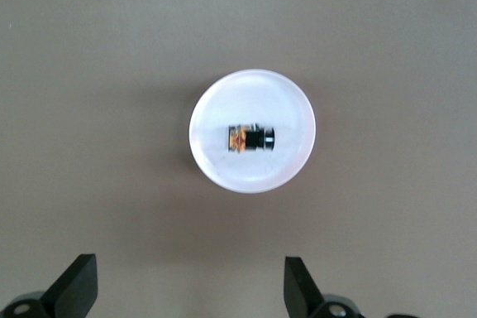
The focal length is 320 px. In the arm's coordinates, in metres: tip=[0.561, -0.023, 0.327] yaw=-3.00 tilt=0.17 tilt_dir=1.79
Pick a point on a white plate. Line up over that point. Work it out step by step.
White plate: pixel (263, 97)
Going straight down, the gripper lands at: (201, 125)
Error right in the image ≈ 0.091 m
Error up in the image ≈ 0.039 m
Image right, in the arm's axes = (cos(yaw), sin(yaw)) = (cos(-3.00), sin(-3.00)) = (-0.990, -0.141)
Image up, in the arm's axes = (-sin(yaw), cos(yaw)) = (0.141, -0.990)
Move = error right × image right + error up × image up = 0.091 × (-0.990, -0.141) + 0.039 × (0.141, -0.990) = (-0.085, -0.051) m
New position = tip + move = (0.561, -0.023) + (-0.085, -0.051) = (0.476, -0.074) m
Length of the move = √((-0.085)² + (-0.051)²) = 0.099 m
Already lined up (within 0.02 m)? 0.099 ≥ 0.02, so no
